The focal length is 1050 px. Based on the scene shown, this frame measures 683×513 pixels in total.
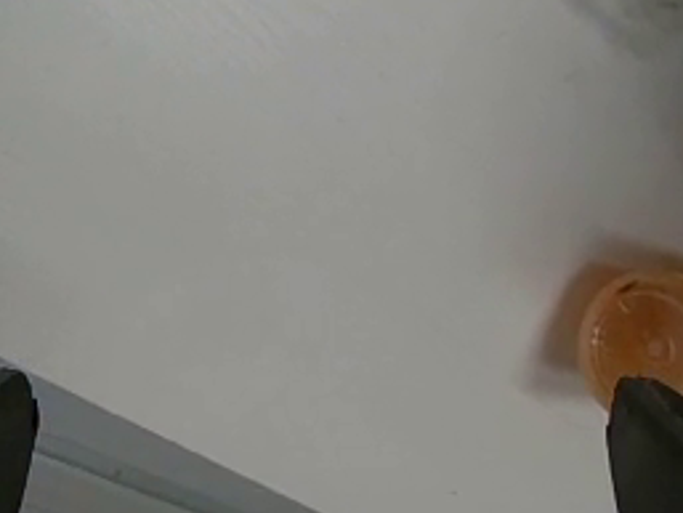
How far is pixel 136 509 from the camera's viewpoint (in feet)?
1.30

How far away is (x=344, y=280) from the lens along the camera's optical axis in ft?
1.29

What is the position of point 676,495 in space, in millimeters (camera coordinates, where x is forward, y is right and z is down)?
(118, 38, 27)

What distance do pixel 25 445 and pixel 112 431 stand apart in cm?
23.5

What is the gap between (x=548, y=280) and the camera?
1.439ft

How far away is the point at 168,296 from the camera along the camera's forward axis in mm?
362

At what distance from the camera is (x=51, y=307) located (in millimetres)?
345

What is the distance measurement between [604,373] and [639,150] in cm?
9.3

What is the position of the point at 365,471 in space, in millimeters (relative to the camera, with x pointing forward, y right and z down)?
(438, 10, 91)

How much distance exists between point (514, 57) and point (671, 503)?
28.4 centimetres

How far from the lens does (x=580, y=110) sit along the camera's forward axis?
409 millimetres

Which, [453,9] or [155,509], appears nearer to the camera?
[453,9]

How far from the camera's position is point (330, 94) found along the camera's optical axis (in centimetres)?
35.8

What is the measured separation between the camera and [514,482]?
1.580 feet

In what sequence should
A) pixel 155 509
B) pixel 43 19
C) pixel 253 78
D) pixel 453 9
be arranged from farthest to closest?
1. pixel 155 509
2. pixel 453 9
3. pixel 253 78
4. pixel 43 19

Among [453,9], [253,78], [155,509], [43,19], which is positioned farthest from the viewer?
[155,509]

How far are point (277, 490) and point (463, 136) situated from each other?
160 millimetres

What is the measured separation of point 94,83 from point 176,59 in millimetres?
27

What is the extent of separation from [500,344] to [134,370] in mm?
158

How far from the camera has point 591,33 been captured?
1.299 ft

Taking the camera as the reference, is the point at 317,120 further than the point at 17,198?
Yes

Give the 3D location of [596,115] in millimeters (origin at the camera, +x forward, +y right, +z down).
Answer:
(413, 101, -56)

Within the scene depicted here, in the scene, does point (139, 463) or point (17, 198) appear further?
point (139, 463)
